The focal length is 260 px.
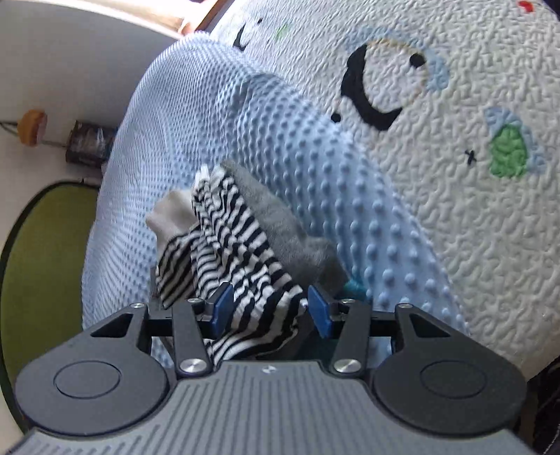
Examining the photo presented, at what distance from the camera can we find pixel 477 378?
43 mm

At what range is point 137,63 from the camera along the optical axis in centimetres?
121.8

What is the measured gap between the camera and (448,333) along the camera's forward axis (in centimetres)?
6.4

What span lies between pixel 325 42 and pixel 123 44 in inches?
58.31

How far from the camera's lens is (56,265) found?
87.3cm

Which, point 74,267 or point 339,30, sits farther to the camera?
point 74,267

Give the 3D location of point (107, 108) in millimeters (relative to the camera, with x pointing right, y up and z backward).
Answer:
(-1130, 845, -1318)

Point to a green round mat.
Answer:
[42,252]

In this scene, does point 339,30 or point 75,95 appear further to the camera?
point 75,95

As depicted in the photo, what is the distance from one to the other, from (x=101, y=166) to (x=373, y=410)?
73.84 inches

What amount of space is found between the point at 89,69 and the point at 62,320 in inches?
57.55

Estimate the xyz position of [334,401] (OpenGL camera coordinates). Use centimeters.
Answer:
(1.2, -3.5, -4.6)

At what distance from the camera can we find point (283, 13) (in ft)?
1.809

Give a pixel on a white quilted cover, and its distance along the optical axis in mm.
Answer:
(455,210), 235 mm

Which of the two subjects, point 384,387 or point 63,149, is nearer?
point 384,387

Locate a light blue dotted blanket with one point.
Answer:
(210, 105)

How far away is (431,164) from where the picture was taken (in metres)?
0.260

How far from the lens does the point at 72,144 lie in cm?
123.3

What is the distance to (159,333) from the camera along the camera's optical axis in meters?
0.085

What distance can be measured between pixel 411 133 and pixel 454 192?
0.317 ft
